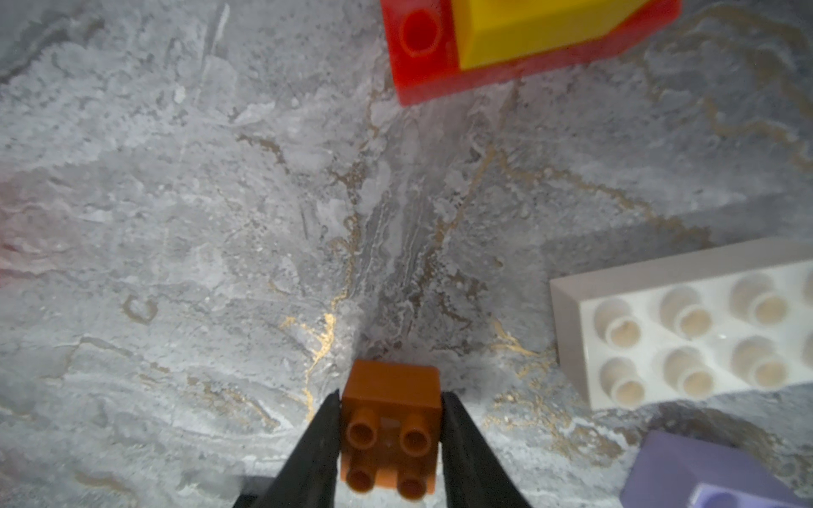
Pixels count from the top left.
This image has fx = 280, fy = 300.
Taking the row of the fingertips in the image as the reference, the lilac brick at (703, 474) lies below it.
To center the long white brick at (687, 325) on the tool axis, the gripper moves 0.075 metres right and 0.039 metres up.
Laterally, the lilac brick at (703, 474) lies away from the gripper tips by 0.093 metres right.
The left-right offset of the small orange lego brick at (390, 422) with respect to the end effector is 0.002 metres left.
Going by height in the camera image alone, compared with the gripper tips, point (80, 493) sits lower.
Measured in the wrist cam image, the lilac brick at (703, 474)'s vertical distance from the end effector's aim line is 0.008 metres down.
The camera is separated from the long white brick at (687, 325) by 0.073 metres.
